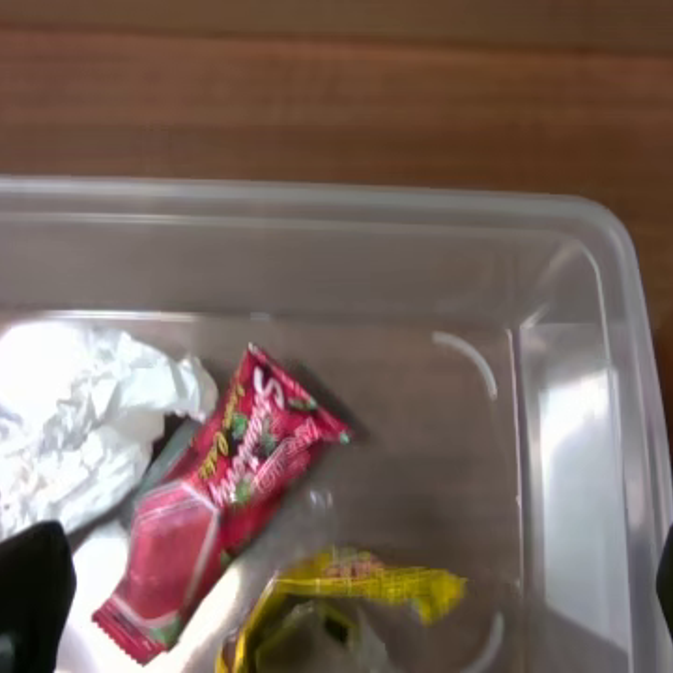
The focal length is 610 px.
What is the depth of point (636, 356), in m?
0.172
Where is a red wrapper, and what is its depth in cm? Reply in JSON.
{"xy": [202, 515], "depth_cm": 22.6}
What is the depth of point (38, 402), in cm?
26.3
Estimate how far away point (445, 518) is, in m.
0.255
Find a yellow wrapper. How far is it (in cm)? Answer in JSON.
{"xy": [343, 572], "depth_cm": 20.1}
